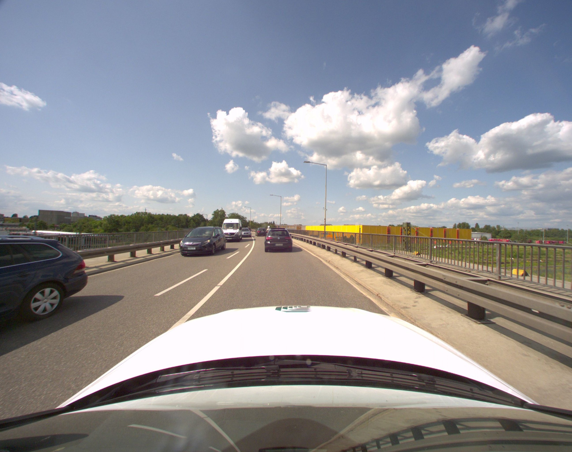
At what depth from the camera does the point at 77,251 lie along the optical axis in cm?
458

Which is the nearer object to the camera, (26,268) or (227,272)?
(26,268)

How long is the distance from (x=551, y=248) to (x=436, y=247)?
335cm

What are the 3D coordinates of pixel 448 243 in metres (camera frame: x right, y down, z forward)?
(5.34, 0.64, 7.20)

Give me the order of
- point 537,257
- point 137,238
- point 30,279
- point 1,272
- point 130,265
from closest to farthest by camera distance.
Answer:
point 1,272 → point 30,279 → point 537,257 → point 130,265 → point 137,238

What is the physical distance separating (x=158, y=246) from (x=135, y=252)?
162cm

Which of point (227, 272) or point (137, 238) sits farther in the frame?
point (137, 238)

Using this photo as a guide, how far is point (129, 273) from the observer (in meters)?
7.41

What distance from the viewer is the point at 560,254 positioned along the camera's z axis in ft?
14.1

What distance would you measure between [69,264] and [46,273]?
49 centimetres

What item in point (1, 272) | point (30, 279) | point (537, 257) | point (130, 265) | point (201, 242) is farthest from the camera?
point (201, 242)

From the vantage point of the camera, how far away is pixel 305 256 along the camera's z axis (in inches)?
430

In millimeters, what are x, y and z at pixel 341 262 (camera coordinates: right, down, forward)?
(1984, 1457, 8304)

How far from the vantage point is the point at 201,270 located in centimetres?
765

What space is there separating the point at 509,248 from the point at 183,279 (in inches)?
343

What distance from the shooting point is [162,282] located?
604 centimetres

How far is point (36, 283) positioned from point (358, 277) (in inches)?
262

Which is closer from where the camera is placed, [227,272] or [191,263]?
[227,272]

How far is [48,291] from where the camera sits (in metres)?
3.79

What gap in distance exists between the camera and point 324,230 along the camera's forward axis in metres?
22.7

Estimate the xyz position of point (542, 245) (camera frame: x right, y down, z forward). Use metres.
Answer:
(5.43, 0.45, 4.59)

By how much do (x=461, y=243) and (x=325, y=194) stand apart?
18.0 meters

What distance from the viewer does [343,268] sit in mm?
7230
